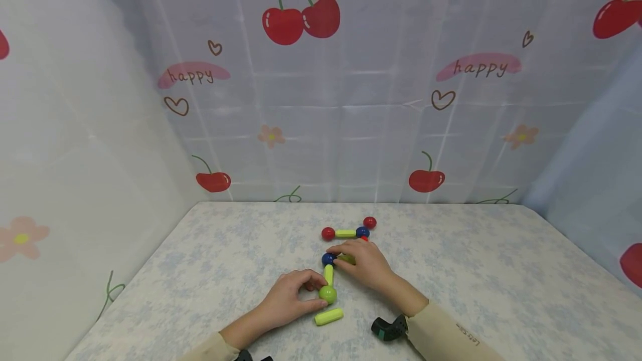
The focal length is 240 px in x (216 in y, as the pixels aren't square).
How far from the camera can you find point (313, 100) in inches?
21.67

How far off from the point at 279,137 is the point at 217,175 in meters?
0.239

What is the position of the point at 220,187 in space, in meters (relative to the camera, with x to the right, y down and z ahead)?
(-0.300, 0.024, 0.728)

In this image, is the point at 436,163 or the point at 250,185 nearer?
the point at 436,163

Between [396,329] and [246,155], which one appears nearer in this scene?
[396,329]

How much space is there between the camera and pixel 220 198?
2.456ft

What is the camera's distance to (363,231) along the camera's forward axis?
58.9 cm

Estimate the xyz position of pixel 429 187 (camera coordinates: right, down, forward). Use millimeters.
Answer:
(319, 22, 687)

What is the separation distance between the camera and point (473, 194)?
0.686 meters

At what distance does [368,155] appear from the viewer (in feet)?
2.083

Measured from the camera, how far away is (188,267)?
542 millimetres

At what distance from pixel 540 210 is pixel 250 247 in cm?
79.5

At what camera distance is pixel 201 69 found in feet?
1.691

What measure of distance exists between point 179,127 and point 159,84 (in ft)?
0.369

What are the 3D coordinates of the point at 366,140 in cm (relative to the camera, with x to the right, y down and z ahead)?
(12.0, -11.2, 61.0)

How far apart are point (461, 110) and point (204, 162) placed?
0.669 metres

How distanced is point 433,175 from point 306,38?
19.37 inches

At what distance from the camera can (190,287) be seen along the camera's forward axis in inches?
19.47

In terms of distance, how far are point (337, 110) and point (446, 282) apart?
1.544 feet

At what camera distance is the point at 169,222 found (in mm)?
642

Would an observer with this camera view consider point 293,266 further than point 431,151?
No

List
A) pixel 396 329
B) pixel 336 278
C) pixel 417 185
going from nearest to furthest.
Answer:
pixel 396 329 → pixel 336 278 → pixel 417 185

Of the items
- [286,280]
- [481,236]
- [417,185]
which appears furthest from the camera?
[417,185]
